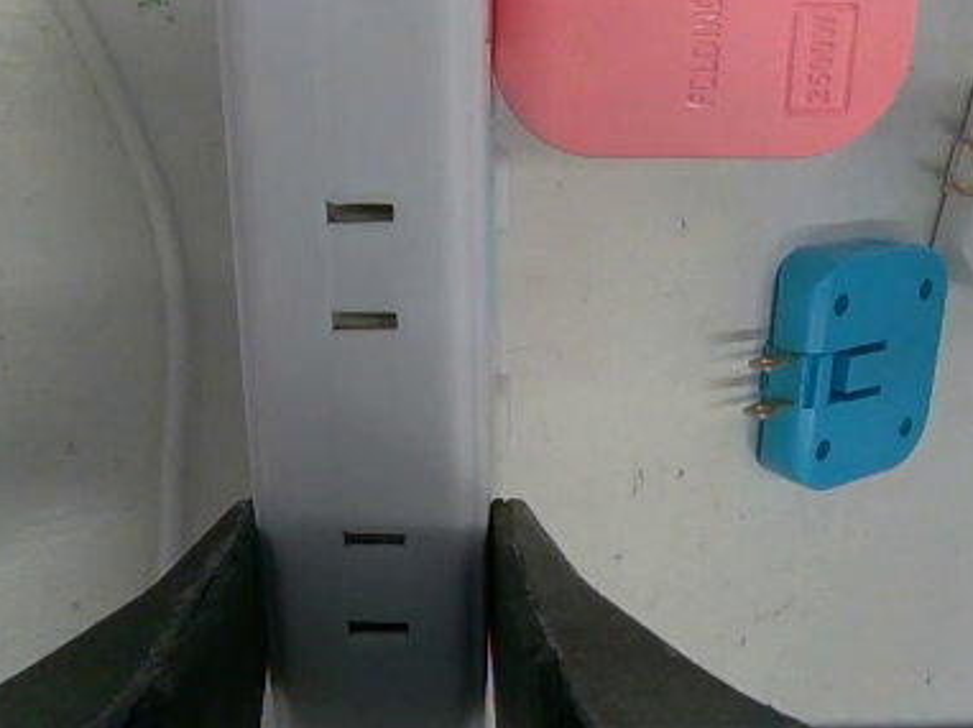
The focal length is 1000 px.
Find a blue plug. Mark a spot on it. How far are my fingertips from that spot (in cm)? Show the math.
Where the fingertips would meet: pixel (385, 512), depth ≈ 14.8 cm
Blue plug: pixel (851, 353), depth ≈ 25.9 cm
Ahead = object depth − fingertip depth = 25.9 − 14.8 = 11.1 cm
Right of the fingertips ≈ 11.5 cm
Down from the fingertips ≈ -2.3 cm
Total distance = √(ahead² + right² + down²) = √(11.1² + 11.5² + (-2.3)²) = 16.1 cm
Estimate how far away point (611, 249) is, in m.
0.227
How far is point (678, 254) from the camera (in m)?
0.238
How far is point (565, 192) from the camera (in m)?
0.217
